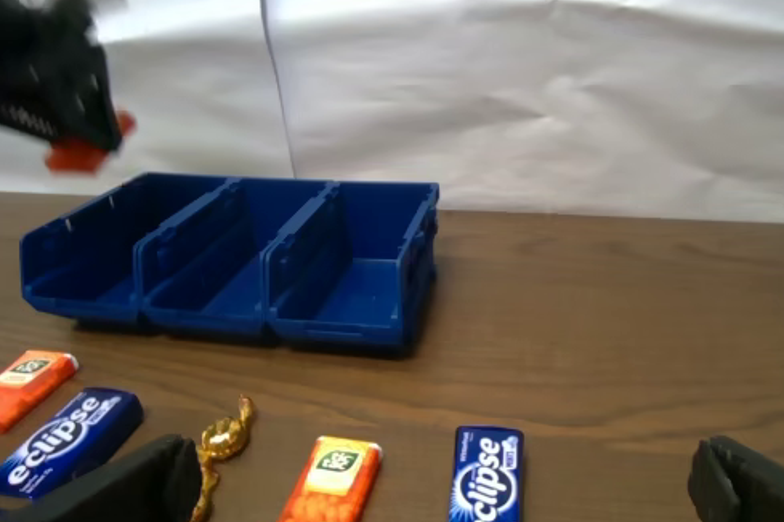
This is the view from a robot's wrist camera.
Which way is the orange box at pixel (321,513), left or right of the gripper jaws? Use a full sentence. Relative to my fingers, the orange box at pixel (321,513) is on my left.
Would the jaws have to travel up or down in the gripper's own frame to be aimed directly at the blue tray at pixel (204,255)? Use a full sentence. In the gripper's frame, the vertical direction toward the blue tray at pixel (204,255) is down.
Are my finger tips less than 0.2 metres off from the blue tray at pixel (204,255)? No
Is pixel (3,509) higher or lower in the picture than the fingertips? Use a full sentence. Pixel (3,509) is lower in the picture.
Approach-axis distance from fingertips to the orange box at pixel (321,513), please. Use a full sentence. The fingertips would draw level with the orange box at pixel (321,513) after a forward move of 0.100 metres.
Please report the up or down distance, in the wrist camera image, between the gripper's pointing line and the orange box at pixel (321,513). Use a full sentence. The gripper's vertical error to the orange box at pixel (321,513), expressed in its own frame, is 0.156 metres down.
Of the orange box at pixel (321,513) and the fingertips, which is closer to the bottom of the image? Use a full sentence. The orange box at pixel (321,513) is nearer the bottom of the image than the fingertips.
